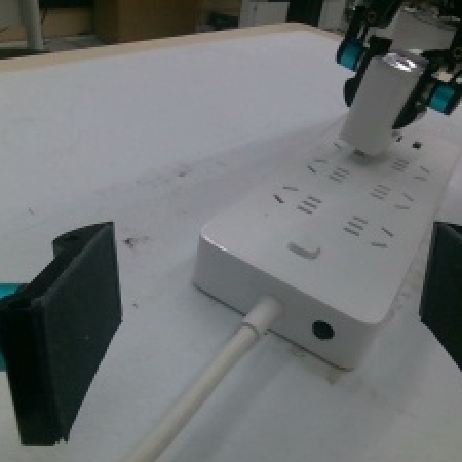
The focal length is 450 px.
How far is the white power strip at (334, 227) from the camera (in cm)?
21.6
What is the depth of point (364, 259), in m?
0.20
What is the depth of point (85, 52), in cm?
45.5
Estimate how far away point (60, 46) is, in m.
2.30
